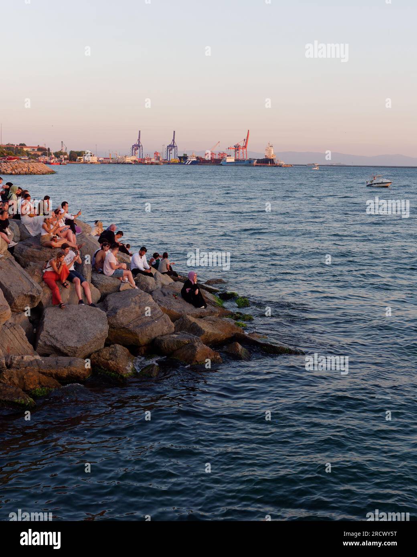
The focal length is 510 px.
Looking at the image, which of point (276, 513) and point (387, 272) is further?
point (387, 272)

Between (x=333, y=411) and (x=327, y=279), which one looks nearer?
(x=333, y=411)

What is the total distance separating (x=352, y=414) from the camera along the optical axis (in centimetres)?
1453

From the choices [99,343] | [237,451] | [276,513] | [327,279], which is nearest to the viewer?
[276,513]

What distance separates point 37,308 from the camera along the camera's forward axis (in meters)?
17.5

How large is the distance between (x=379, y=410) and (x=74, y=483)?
8.67m

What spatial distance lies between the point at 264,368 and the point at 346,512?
7.57 m

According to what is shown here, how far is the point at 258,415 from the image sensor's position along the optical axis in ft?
47.1

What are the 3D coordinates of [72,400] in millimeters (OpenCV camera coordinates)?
(-3899, 3508, 14789)

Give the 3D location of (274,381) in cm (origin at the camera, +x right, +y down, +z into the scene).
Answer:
(212, 334, 1664)

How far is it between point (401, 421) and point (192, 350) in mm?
6987

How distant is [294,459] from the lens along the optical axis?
40.2ft

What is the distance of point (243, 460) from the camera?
12.2 m

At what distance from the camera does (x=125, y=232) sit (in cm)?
4678

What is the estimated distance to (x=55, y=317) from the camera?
16641mm

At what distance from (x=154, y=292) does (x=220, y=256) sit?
17.0m

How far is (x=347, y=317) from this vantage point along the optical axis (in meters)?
23.6

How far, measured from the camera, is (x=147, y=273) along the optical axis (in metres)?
22.4

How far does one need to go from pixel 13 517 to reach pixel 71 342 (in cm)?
670

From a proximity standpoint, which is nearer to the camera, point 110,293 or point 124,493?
point 124,493

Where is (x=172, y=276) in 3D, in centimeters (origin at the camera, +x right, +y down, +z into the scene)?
(-181, -11, 2603)

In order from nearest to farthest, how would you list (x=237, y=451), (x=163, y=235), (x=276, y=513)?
1. (x=276, y=513)
2. (x=237, y=451)
3. (x=163, y=235)
